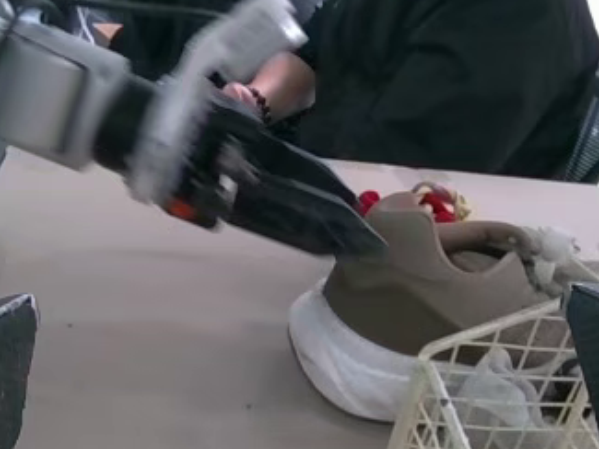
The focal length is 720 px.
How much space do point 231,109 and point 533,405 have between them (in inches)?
7.26

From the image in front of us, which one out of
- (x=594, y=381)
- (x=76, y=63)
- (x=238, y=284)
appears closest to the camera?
(x=594, y=381)

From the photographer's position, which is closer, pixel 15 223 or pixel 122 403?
pixel 122 403

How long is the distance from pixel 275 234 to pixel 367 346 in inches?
2.97

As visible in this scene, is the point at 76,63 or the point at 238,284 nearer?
the point at 76,63

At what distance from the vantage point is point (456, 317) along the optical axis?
0.341 m

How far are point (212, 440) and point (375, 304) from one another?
102 millimetres

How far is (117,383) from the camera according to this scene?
358 millimetres

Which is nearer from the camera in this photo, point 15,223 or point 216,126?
point 216,126

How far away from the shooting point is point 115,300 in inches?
16.55

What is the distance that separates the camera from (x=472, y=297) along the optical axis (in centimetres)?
33.9

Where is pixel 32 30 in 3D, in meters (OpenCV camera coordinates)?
(-0.123, -0.090, 0.324)

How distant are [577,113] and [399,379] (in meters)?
0.597

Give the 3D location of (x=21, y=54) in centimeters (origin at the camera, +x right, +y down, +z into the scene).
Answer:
(-12.6, -7.7, 31.9)

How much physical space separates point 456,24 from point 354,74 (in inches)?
5.67

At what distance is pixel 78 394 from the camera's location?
1.133 feet

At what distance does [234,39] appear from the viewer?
1.073 feet

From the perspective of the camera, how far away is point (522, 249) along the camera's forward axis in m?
0.356

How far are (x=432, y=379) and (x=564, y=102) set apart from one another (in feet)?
2.178

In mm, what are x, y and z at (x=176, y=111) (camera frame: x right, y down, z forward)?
(-56, -51, 322)

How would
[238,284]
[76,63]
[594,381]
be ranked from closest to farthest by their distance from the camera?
[594,381] < [76,63] < [238,284]

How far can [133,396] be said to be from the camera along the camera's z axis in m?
0.353

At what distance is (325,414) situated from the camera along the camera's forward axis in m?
0.368
